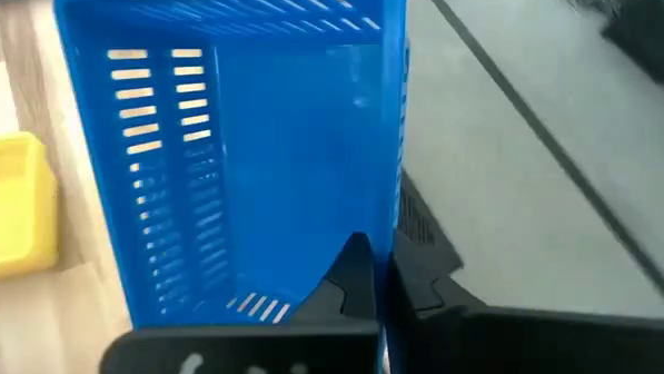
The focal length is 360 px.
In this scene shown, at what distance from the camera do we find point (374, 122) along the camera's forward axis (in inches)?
6.00

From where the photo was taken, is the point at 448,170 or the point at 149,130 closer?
the point at 149,130

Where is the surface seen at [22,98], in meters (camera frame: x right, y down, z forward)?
(-0.348, -0.100, 0.397)

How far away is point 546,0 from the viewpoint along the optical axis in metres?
2.059

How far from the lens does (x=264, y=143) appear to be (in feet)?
0.566

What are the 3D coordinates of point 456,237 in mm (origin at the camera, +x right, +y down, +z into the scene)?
(454, 185, 1313)

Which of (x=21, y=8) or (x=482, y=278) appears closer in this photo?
(x=21, y=8)

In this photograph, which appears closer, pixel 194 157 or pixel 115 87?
pixel 115 87

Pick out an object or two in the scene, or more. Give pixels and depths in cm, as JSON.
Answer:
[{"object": "blue basket", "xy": [393, 196], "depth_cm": 8.8}]

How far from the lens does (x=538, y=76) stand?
69.36 inches

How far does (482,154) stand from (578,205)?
17.32 inches

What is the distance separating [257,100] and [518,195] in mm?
1493

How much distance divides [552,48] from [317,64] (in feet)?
7.158

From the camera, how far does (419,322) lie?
0.199 ft

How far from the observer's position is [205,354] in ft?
0.112

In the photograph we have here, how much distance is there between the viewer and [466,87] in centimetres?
165.2

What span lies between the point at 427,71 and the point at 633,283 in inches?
46.38

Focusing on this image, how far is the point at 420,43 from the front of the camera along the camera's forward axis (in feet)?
5.691
